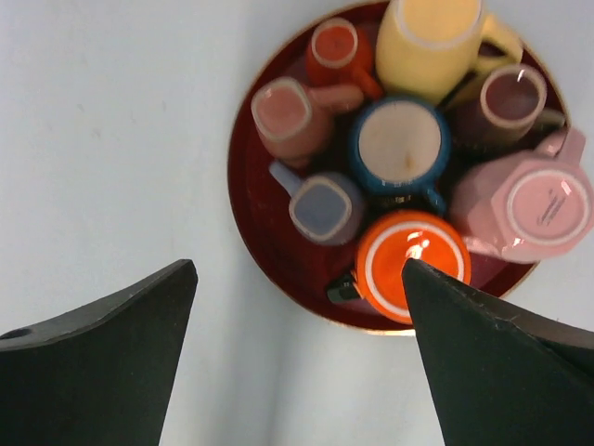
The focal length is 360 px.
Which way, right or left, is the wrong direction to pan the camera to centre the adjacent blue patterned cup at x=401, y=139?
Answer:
left
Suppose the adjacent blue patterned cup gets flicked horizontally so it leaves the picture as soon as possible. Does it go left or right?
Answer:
right
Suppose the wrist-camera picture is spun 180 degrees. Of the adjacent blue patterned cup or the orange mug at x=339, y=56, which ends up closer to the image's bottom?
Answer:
the orange mug
